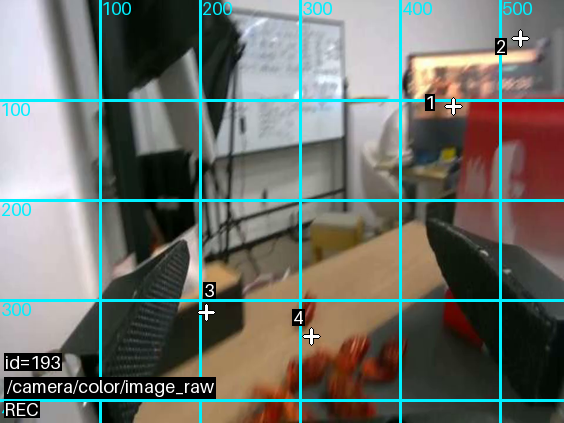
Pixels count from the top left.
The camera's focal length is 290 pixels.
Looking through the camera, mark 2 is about 171.6 inches away.
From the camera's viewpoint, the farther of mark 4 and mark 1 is mark 1.
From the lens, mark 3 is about 18.9 inches away.
